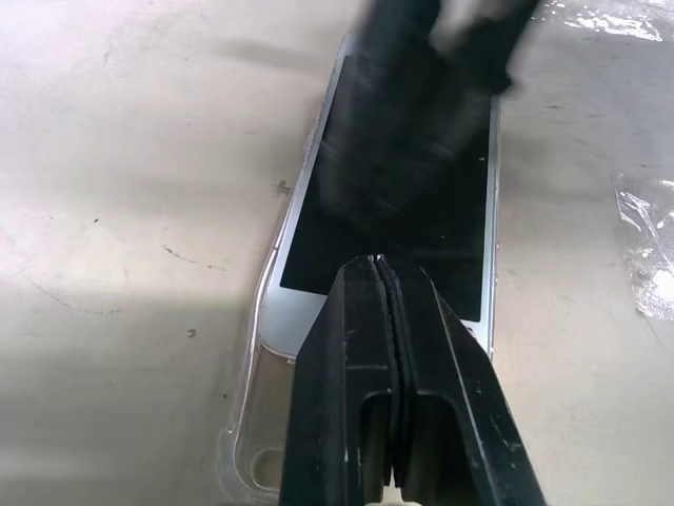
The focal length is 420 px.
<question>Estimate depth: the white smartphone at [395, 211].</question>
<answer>Around 11.4 cm.</answer>
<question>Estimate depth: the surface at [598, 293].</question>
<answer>Around 11.5 cm.</answer>
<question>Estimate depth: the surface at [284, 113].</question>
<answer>Around 14.2 cm.</answer>
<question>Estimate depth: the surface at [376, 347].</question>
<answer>Around 6.4 cm.</answer>
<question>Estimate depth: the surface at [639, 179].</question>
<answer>Around 13.9 cm.</answer>
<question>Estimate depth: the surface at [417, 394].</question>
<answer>Around 5.8 cm.</answer>
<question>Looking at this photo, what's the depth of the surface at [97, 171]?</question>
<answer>Around 12.3 cm.</answer>
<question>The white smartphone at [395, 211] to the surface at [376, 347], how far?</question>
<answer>Around 5.7 cm.</answer>
